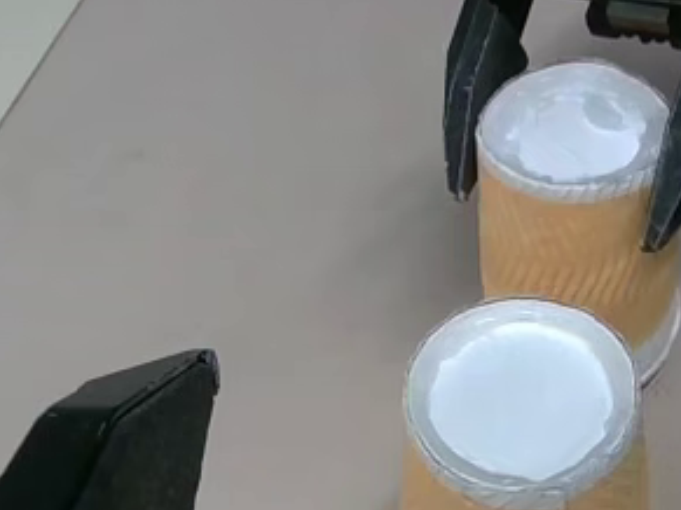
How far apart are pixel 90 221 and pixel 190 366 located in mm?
297

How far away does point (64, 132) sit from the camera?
16.92 inches

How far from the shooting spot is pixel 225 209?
37.3cm

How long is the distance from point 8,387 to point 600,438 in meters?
0.218

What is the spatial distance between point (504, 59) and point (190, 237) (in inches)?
5.77

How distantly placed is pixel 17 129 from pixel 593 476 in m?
0.337

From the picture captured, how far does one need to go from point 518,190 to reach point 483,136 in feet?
0.059

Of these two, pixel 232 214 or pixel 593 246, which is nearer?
pixel 593 246

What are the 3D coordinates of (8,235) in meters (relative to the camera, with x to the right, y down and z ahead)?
(-0.131, -0.007, 0.383)

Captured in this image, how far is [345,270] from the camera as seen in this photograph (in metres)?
0.336

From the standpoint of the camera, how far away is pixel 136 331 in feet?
1.090

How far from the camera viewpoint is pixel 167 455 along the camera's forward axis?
8.8cm

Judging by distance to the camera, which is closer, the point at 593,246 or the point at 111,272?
the point at 593,246

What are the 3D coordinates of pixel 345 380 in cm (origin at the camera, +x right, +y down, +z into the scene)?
(0.2, 4.1, 30.0)

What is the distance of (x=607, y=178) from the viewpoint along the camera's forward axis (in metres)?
0.228

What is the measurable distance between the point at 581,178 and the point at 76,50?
325 mm

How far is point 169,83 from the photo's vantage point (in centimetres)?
44.6

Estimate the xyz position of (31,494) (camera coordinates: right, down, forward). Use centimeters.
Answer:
(-2.3, 1.8, 7.0)

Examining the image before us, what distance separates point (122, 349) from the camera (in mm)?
327

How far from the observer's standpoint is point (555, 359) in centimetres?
19.8
